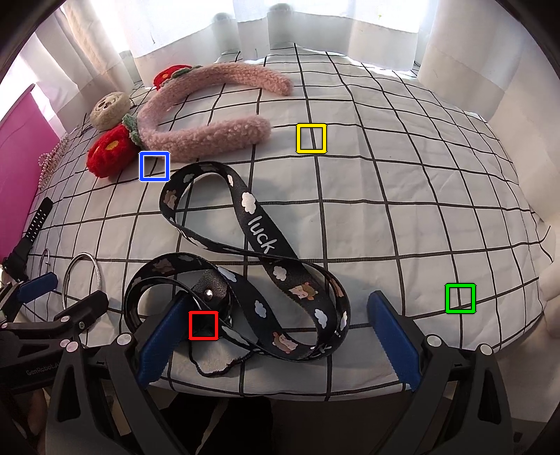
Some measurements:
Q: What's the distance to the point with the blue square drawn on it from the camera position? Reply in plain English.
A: Roughly 16.4 centimetres from the viewpoint.
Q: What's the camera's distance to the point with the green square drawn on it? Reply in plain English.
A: Somewhere near 10.3 centimetres.
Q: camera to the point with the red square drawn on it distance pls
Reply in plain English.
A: Its depth is about 10.6 centimetres.
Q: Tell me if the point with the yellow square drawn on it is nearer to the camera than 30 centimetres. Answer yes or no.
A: Yes
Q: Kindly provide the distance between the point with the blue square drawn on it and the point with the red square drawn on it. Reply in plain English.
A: About 14.7 centimetres, straight-line.
